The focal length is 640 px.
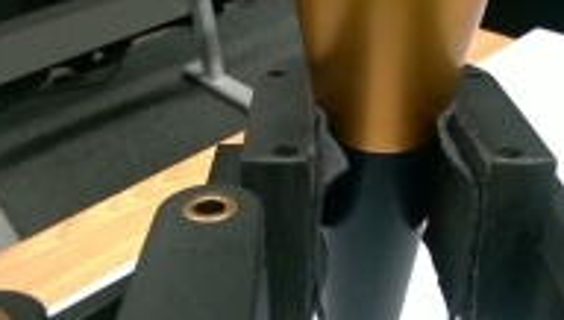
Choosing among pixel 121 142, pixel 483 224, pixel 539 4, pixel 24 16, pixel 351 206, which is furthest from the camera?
pixel 121 142

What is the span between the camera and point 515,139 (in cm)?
8.2

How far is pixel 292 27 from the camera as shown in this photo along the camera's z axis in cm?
239.8

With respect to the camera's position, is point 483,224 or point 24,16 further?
point 24,16

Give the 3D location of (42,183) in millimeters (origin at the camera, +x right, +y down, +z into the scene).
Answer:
(-611, 59, 1685)

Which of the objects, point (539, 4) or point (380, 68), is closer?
point (380, 68)

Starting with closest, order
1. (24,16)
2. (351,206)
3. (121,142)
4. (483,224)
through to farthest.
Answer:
(483,224)
(351,206)
(24,16)
(121,142)

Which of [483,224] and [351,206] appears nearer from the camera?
[483,224]

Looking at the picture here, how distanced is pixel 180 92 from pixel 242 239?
2.004 meters

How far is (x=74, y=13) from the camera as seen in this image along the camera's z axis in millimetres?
1714

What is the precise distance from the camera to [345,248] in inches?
4.15

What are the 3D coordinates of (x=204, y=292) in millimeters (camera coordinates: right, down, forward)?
(-7, 13, 63)

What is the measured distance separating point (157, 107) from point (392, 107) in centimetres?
193.5

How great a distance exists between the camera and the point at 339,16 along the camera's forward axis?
0.081m

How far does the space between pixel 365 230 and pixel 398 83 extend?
0.089 feet

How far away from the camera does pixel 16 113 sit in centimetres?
202.7

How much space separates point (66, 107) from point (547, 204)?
2.086m

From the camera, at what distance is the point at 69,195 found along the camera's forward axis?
1632mm

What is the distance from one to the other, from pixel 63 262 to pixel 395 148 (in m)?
0.397

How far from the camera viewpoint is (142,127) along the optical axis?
1.873 m

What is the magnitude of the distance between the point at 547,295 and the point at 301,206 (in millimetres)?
33

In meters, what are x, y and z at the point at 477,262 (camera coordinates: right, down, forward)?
(0.025, 0.013, 0.082)

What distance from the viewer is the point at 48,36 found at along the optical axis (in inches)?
66.83
